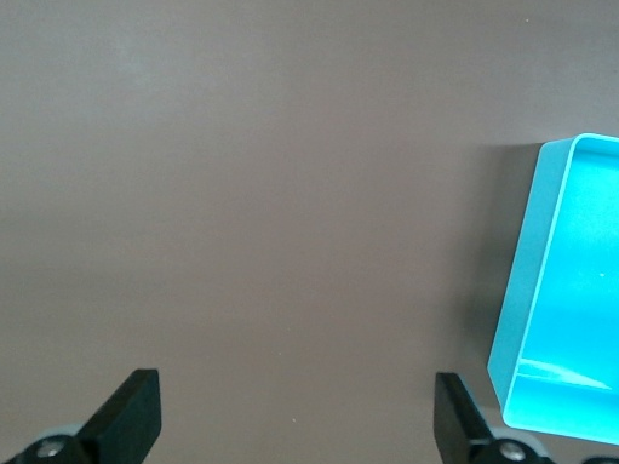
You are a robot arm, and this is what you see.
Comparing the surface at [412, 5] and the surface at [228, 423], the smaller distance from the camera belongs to the surface at [412, 5].
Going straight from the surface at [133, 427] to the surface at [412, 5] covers 0.524 m.
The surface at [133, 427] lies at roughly 0.134 m from the camera.
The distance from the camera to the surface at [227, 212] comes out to 0.589 m.
